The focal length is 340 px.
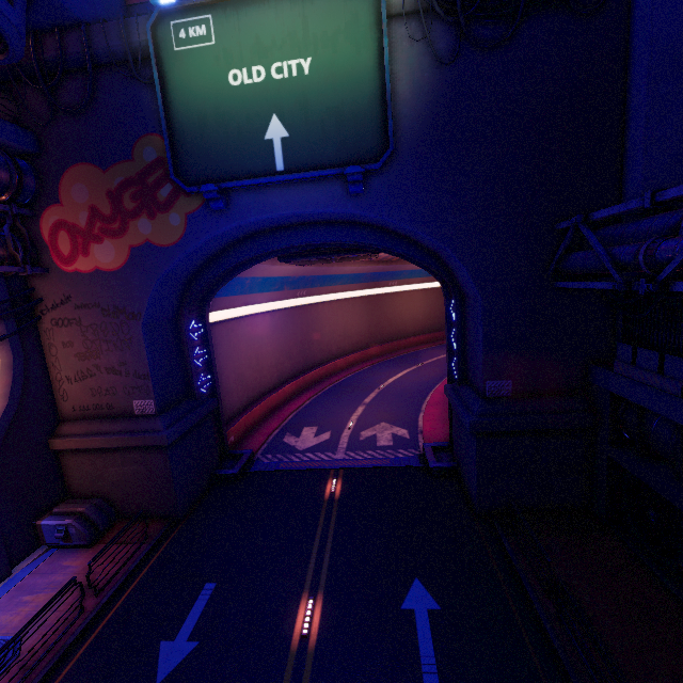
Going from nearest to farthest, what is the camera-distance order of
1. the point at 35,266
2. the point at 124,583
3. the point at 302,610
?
the point at 302,610 → the point at 124,583 → the point at 35,266

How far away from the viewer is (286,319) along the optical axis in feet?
98.8

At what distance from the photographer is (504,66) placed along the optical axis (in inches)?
435

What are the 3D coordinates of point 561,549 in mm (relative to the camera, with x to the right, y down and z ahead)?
(7300, 6876, 11312)

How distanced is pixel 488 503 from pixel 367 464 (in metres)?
6.29

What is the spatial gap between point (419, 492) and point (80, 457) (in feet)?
48.5

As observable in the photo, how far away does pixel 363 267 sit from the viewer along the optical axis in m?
36.1

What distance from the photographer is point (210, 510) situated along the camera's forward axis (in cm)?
1530

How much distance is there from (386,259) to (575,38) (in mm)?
27735

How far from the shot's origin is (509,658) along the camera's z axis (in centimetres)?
844

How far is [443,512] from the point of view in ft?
45.3

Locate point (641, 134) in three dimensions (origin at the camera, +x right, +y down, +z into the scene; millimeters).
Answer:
(9127, -6274, 10375)

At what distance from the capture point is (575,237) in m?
11.7

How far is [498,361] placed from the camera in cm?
1270

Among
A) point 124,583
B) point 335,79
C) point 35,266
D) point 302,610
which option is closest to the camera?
point 302,610

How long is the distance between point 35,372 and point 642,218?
21934mm

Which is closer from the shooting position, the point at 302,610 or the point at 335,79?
the point at 302,610

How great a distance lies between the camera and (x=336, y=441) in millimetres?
20953

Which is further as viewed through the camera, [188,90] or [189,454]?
[189,454]

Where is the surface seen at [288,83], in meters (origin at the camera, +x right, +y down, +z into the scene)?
(-1.72, -8.40, 11.13)

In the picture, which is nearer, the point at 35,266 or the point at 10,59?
the point at 10,59

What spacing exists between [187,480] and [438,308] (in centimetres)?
4122

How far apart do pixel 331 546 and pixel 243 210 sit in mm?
12788
